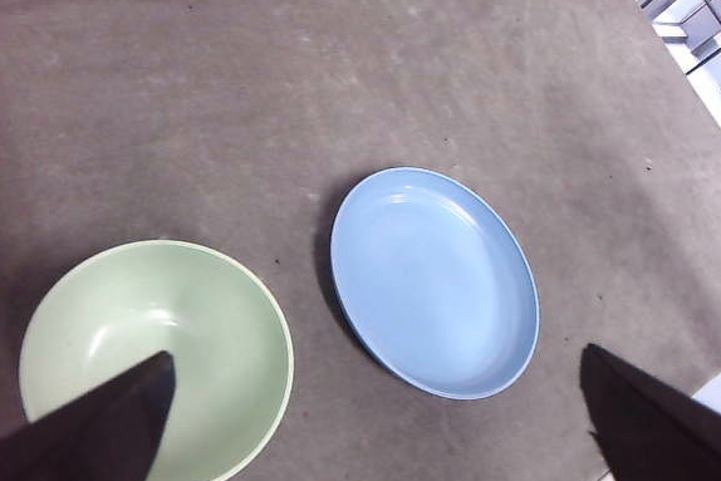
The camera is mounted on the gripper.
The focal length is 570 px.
Range to the green bowl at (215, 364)? Measure in mm. Answer: 362 mm
After a 500 mm push forward along its pointing axis, is the end effector still shy of the blue plate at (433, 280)? Answer: nope
As the gripper's camera sees it, which way, up or down, to aim at the green bowl? Answer: down
left/right distance from the fingertips to the green bowl
Measure in mm. Answer: left: 105 mm
For the blue plate, what's the left/right correction for the gripper? Measure in mm. Answer: right: 44 mm
